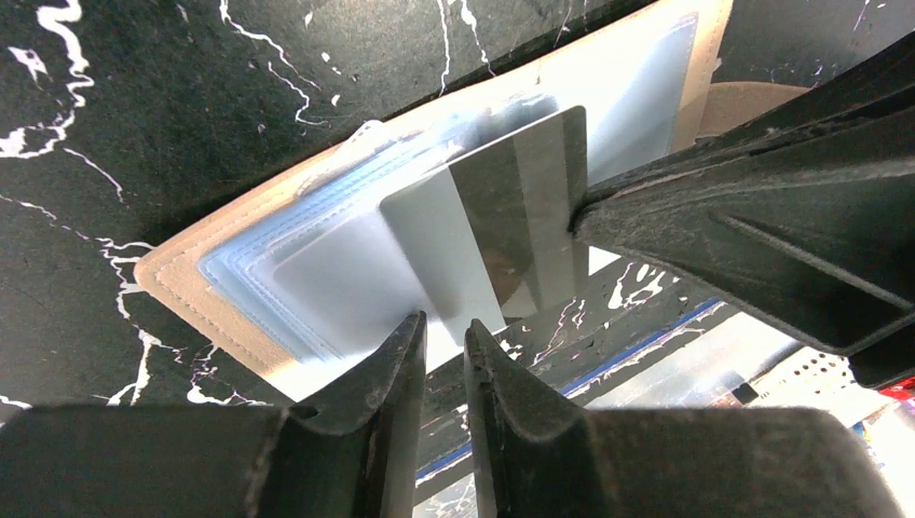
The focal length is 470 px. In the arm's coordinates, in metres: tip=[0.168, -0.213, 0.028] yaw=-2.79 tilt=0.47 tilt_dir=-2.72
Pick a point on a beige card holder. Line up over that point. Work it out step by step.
Beige card holder: at (169, 277)
Going straight down, the gripper lands at: (423, 288)
Gap right in the image ≈ -0.063 m
Gap up in the image ≈ 0.044 m
Image right, in the arm's axes = (cos(yaw), sin(yaw)) = (cos(-2.79), sin(-2.79)) = (-0.939, -0.344)
Image up, in the arm's axes = (-sin(yaw), cos(yaw)) = (0.344, -0.939)
Move = gap right * image right + gap up * image up = -0.063 * (-0.939, -0.344) + 0.044 * (0.344, -0.939) = (0.074, -0.020) m
New position = tip + move = (0.168, -0.213) + (0.074, -0.020) = (0.242, -0.233) m
Distance to move = sqrt(0.074^2 + (-0.020)^2) = 0.077 m
Lined up to begin with (within 0.02 m)? 0.077 >= 0.02, so no
